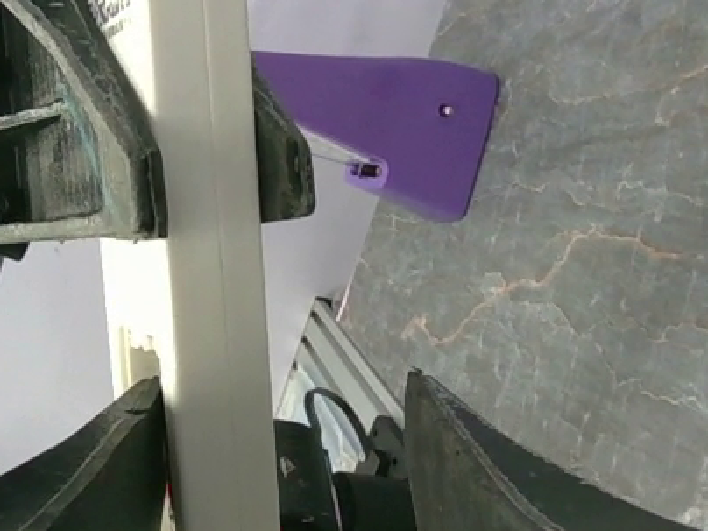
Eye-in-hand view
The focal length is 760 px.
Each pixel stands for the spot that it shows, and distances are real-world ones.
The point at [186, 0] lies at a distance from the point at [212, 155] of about 2.5 cm.
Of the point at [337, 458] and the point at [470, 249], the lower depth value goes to the point at [470, 249].
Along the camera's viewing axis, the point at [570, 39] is 49.1 cm out.
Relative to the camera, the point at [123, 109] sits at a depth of 11.9 cm.
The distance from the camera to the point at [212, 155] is 12.4 cm.
